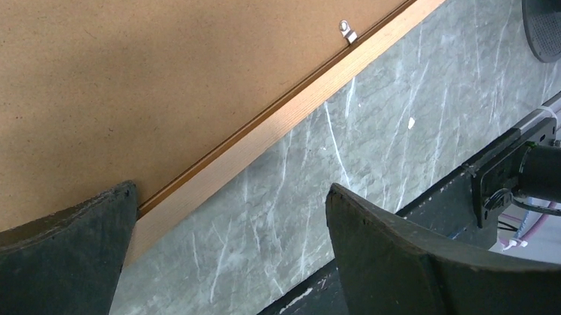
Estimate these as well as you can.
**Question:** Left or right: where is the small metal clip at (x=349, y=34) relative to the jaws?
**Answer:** right

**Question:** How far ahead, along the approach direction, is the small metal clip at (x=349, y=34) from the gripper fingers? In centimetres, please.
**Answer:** 10.9

